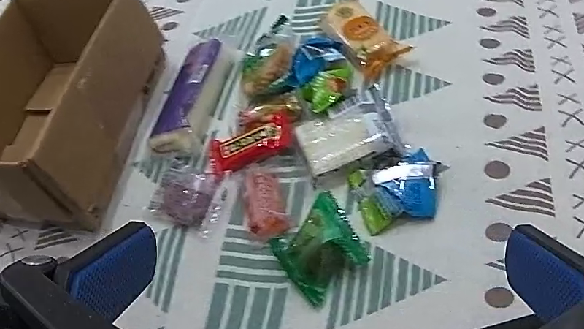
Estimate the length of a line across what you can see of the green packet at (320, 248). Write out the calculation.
True span ~ 5.2 cm
Opposite edges: (289, 278), (349, 223)
Span in pixels = sqrt((349 - 289)**2 + (278 - 223)**2) = 81 px
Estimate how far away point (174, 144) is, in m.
0.413
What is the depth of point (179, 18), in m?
0.563
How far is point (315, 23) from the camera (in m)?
0.520
